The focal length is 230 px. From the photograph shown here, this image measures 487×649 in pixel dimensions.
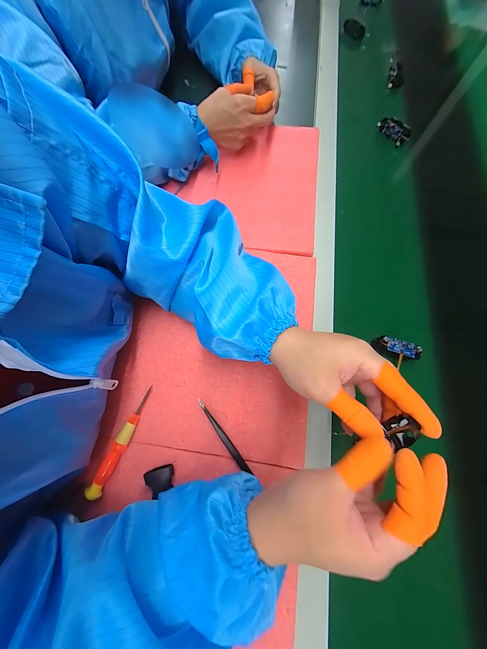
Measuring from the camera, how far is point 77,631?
0.136m

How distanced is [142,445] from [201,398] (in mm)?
82

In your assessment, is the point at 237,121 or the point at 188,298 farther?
the point at 237,121

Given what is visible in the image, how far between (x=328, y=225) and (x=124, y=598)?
40.64 inches

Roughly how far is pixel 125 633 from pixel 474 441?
1037mm

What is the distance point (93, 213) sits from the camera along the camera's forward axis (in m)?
0.180

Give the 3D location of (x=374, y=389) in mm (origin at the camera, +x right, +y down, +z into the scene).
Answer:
(116, 58, 200)

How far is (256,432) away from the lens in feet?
0.847

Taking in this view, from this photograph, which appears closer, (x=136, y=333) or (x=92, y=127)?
(x=92, y=127)

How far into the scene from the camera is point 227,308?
0.214 metres

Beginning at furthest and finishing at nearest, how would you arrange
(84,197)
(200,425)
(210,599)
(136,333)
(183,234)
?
(136,333)
(200,425)
(183,234)
(84,197)
(210,599)

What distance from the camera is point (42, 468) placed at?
172mm

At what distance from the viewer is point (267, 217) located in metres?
0.348

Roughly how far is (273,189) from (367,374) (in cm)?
32.0

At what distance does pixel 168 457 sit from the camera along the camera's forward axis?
9.89 inches

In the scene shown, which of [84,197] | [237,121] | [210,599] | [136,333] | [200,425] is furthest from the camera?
[237,121]

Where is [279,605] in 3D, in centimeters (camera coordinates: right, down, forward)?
(3.4, 26.0, 21.0)

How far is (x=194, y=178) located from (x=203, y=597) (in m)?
0.478

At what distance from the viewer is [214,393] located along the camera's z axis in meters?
0.271

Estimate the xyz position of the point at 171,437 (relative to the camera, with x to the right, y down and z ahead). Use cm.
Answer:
(-8.2, 12.9, 25.7)

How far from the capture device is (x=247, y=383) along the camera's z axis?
0.904 ft

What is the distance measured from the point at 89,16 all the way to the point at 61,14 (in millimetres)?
43

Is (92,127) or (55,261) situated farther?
(92,127)
